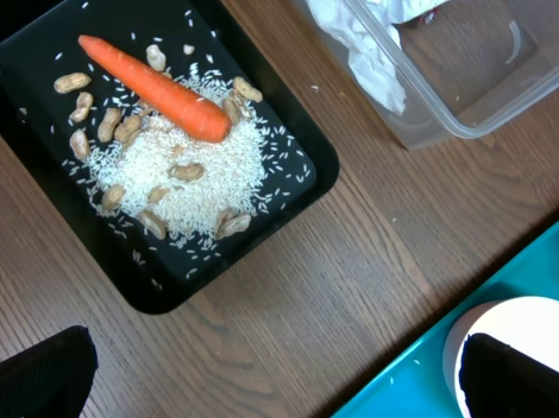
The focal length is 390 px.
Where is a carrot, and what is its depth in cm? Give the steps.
Pixel: (154, 87)
Opposite edges: (94, 36), (224, 137)
Size in pixels = √((224 - 94)² + (137 - 36)²) = 165 px
Physical size ≈ 12.9 cm
Distance from the camera = focal length · physical size / size in pixels = 390 · 12.9 / 165 = 30.5 cm
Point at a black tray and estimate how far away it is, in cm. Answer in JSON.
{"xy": [5, 57], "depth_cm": 31.2}
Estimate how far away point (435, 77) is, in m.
0.338
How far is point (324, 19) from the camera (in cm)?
30.8
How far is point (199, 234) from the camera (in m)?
0.311
